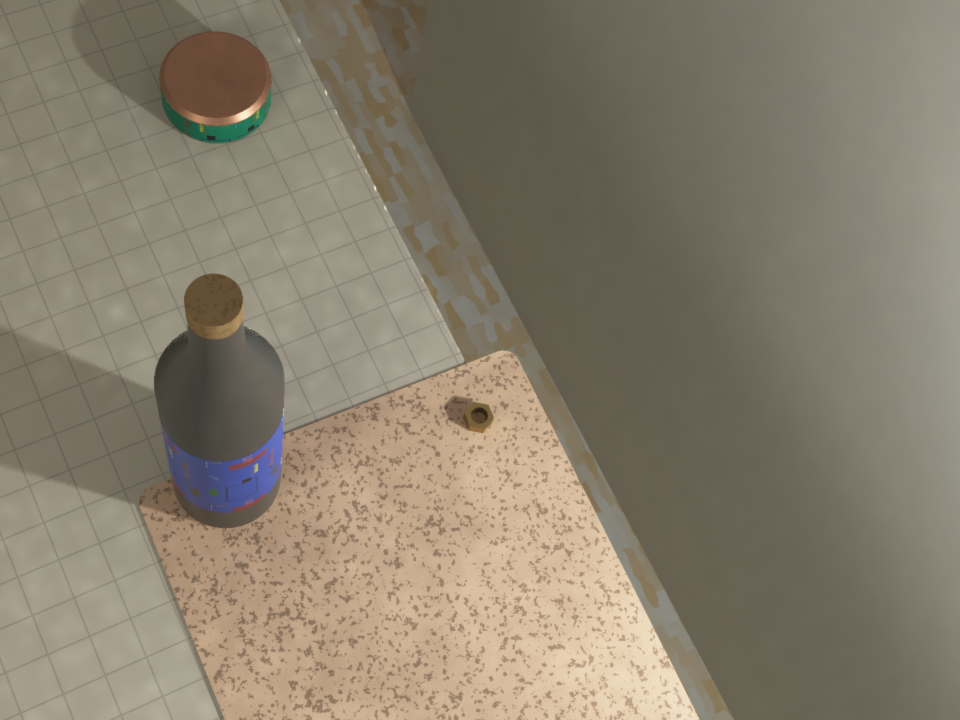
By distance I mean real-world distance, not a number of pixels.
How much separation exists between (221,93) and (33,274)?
0.196m

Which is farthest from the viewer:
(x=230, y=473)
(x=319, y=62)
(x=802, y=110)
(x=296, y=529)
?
(x=319, y=62)

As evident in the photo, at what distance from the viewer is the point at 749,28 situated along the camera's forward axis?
1215mm

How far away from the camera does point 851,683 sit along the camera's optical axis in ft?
4.941

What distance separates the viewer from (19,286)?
104.4cm

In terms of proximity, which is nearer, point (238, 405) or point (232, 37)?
point (238, 405)

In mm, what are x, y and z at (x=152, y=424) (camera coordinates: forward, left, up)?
(1019, 234, -46)

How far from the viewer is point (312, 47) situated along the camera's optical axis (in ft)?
7.079

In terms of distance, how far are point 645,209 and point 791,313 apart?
258 millimetres

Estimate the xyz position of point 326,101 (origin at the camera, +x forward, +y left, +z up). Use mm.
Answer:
(1140, 123, 207)

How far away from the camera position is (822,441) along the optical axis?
136.8 cm

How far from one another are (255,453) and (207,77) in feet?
1.184

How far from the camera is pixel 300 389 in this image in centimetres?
104.5

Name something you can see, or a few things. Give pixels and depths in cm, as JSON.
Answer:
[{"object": "can", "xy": [215, 87], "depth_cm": 109.0}, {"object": "nut", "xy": [482, 410], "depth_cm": 105.1}]

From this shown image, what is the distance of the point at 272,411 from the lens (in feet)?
2.739

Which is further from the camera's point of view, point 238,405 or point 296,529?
point 296,529

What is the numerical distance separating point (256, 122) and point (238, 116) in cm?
2.4

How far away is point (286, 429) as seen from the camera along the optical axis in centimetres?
103.2
